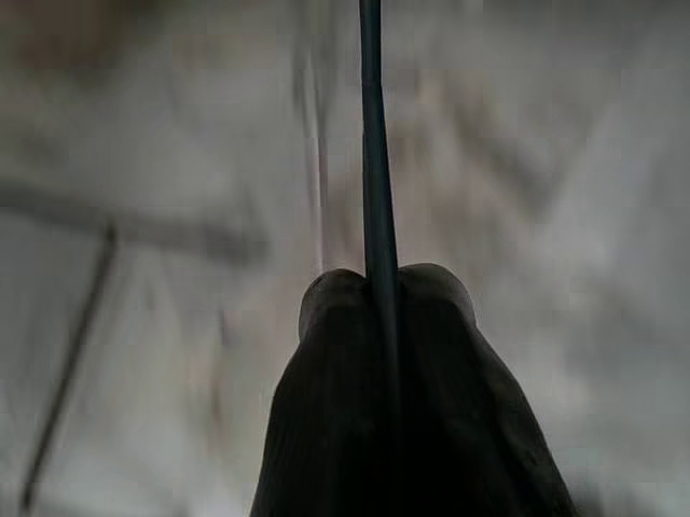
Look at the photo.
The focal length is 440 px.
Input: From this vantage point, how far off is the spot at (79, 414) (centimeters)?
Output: That's 80.2 centimeters.
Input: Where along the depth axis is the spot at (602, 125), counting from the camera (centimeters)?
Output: Estimated at 76.6 centimeters.
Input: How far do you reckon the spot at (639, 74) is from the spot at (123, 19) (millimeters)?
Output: It comes to 1014 millimeters.
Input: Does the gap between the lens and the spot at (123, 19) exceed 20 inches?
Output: yes
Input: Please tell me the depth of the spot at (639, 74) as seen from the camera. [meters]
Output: 0.781 meters from the camera.
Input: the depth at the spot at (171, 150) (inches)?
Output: The spot at (171, 150) sits about 34.1 inches away.
